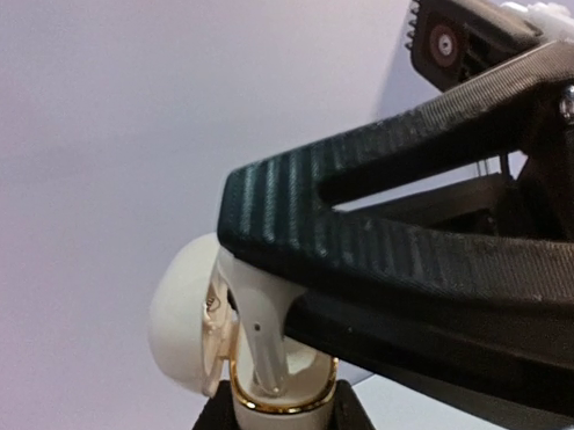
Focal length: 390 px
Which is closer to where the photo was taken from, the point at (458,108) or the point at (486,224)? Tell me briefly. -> I'd say the point at (458,108).
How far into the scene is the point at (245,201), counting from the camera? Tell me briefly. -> About 2.4 inches.
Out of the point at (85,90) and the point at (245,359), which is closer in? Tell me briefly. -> The point at (245,359) is in front.
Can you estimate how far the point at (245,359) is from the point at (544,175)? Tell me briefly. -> Roughly 2.7 inches.
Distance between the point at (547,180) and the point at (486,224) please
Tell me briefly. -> The distance is about 1.1 inches.
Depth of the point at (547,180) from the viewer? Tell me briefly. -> About 2.5 inches.
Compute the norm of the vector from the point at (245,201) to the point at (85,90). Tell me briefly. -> 21.9 inches or so.
